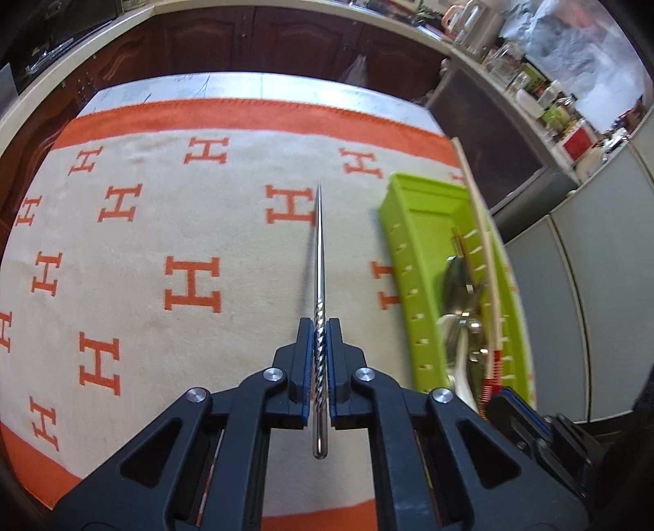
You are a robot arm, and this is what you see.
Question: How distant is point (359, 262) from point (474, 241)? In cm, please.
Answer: Around 14.2 cm.

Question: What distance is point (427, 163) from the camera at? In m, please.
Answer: Around 0.318 m.

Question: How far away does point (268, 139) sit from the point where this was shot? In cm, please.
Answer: Around 26.0 cm.

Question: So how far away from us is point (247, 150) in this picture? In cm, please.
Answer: Around 24.6 cm.

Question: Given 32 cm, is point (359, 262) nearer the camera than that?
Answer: Yes.

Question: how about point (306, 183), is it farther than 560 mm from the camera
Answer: No.

